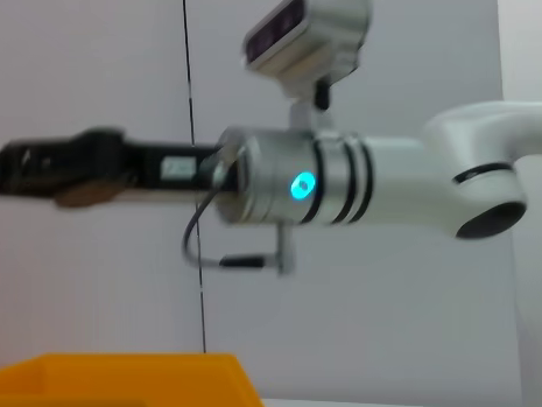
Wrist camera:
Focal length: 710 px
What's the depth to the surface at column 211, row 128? 37.5 in
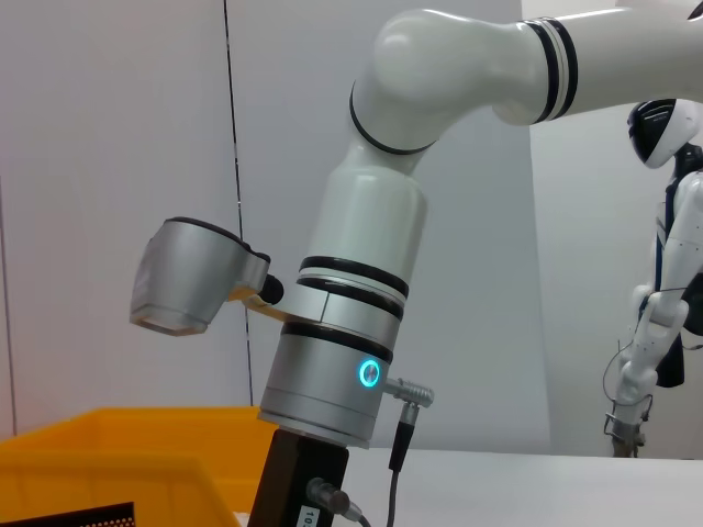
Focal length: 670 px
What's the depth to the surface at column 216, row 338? 34.7 in
